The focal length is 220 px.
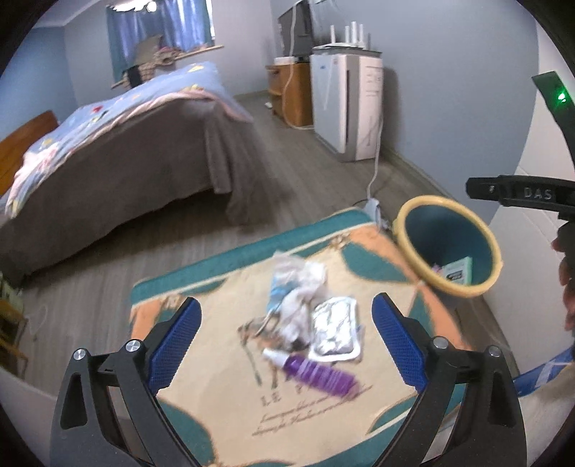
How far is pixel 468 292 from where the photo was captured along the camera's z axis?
27.1cm

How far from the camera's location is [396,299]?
1.025 feet

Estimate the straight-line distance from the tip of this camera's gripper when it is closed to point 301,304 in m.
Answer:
0.191

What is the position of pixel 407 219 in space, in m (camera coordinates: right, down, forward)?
(0.255, -0.038, 0.424)

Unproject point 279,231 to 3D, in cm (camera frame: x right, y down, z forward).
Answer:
(-3.0, -2.2, 78.2)

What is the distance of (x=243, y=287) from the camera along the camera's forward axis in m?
0.362

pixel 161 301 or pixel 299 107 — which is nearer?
pixel 161 301

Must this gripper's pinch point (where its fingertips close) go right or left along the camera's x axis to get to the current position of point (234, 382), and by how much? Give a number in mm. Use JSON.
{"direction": "left", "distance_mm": 75}

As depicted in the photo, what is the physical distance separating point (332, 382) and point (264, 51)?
135.58 inches

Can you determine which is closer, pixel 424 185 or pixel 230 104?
pixel 230 104

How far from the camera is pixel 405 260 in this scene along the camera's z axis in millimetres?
356

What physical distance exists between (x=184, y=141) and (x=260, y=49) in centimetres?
280.3

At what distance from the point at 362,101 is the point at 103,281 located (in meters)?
1.403

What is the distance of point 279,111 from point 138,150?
1.316 m

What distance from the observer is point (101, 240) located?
0.832m

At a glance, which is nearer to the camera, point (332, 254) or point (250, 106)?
point (332, 254)

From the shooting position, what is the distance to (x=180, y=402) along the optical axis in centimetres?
22.7

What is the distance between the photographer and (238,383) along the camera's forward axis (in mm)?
255

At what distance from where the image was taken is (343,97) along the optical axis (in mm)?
843

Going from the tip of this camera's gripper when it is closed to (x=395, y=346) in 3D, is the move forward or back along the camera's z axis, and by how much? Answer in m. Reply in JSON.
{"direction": "back", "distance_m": 0.050}

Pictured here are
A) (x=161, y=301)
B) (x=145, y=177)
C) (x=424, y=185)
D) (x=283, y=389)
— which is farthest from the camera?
(x=424, y=185)

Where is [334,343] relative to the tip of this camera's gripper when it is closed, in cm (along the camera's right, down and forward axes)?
(6.4, 11.2, 14.6)

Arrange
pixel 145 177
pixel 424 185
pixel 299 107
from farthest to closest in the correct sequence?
pixel 299 107 > pixel 424 185 > pixel 145 177

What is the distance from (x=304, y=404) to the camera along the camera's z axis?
22.9 cm

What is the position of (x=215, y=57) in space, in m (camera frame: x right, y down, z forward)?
(-0.983, -2.424, 2.123)

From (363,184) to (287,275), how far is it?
2.543 feet

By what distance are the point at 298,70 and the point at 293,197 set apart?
1.023 metres
